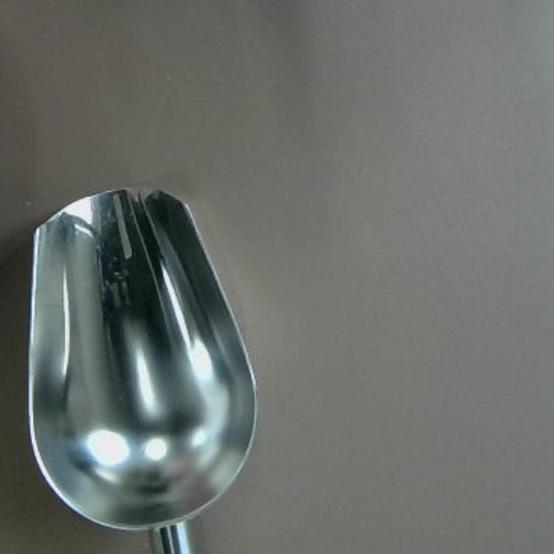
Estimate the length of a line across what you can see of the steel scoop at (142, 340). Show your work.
Physical size ≈ 14.6 cm
Opposite edges: (142, 192), (142, 529)
Apparent size = 529 − 192 = 337 px
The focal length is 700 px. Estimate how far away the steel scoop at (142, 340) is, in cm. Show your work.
Depth = focal length × physical size / apparent size = 700 × 14.6 / 337 = 30.3 cm
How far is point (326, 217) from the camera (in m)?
0.35
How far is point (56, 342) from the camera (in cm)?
30.8
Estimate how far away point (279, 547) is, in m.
0.35
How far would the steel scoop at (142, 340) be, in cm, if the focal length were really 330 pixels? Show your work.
Depth = focal length × physical size / apparent size = 330 × 14.6 / 337 = 14.3 cm
